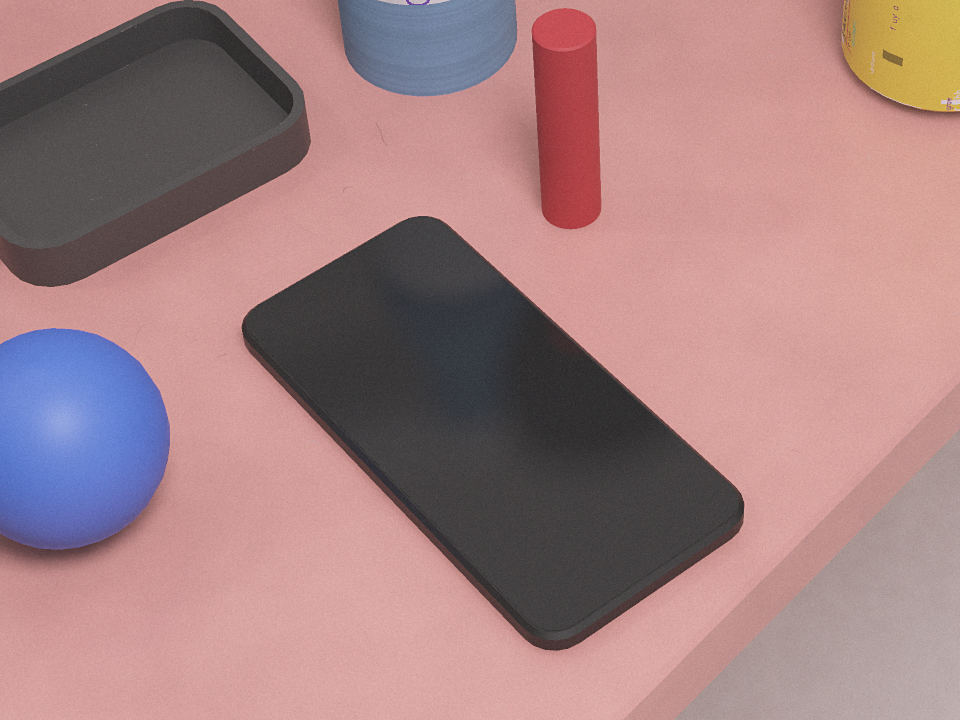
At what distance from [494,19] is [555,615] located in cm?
23.0

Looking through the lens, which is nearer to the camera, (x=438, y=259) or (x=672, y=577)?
(x=672, y=577)

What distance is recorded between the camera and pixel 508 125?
0.777 meters

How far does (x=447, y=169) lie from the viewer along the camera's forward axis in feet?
2.510

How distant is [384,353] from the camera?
70.3 cm

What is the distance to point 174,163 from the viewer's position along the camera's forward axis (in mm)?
770

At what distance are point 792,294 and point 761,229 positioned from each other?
29mm

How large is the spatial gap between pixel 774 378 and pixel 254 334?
15.7cm

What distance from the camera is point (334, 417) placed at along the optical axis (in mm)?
688

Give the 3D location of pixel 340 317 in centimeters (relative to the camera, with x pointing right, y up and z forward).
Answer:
(-4.2, 1.3, 71.4)

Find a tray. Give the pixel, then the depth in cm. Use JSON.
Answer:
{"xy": [138, 139], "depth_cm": 77.9}

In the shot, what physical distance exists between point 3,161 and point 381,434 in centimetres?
18.1

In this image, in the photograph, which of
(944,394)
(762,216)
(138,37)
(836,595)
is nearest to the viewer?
(944,394)

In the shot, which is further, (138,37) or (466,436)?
(138,37)

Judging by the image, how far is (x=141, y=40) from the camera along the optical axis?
80.1 centimetres

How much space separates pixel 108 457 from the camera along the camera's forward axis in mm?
635

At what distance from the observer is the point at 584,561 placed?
64.9cm

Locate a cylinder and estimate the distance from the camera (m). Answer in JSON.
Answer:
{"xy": [567, 117], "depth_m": 0.707}

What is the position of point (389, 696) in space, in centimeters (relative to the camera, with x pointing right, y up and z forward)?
(-2.4, -9.1, 63.3)
